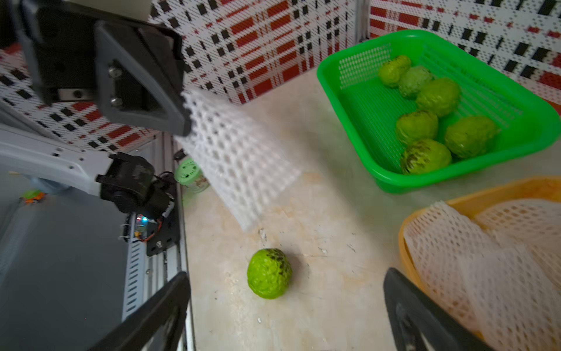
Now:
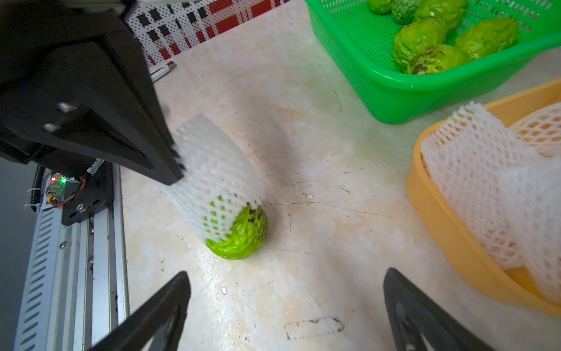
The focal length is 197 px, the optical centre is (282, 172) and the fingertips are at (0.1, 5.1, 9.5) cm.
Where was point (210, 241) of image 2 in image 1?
[250, 281]
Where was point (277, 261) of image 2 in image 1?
[297, 302]
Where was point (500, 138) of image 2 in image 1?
[464, 230]
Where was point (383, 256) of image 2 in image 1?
[378, 308]
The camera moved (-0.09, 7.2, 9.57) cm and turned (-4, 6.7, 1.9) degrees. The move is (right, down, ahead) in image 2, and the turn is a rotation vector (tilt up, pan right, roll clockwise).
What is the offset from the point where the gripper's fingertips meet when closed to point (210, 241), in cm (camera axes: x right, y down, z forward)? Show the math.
In image 1: (250, 281)
Lens distortion: small, but non-square pixels can throw off triangulation
Depth by eye ~ 19.0 cm
Right of the camera ~ -7.0 cm
Down from the camera ~ 6.2 cm
From the fingertips = (right, down, depth) - fingertips = (-7.0, 6.2, 19.0) - (0.1, 5.1, 9.5) = (-7.1, 1.1, 9.5) cm
Between the fingers? no
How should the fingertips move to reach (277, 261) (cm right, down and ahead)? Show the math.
In image 1: (297, 302)
Lens distortion: small, but non-square pixels can throw off triangulation
Depth by eye ~ 22.6 cm
Right of the camera ~ -0.6 cm
Down from the camera ~ 9.6 cm
From the fingertips = (right, down, depth) - fingertips = (-0.6, 9.6, 22.6) - (0.1, 5.1, 9.5) = (-0.7, 4.5, 13.1) cm
Between the fingers? no
